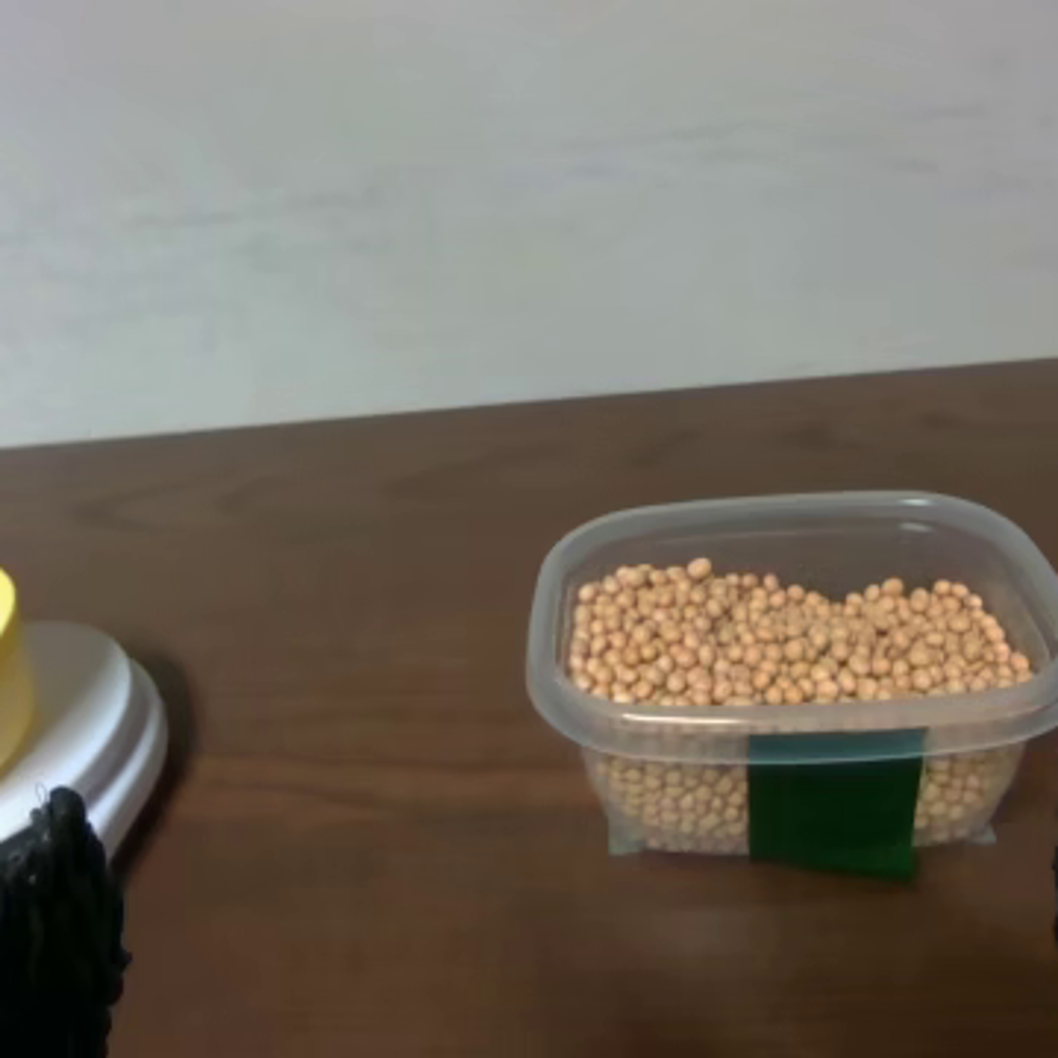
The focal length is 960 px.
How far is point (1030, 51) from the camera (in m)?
0.50
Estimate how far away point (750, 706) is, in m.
0.26
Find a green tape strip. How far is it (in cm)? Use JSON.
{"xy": [833, 809], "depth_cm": 27.2}
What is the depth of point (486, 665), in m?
0.39
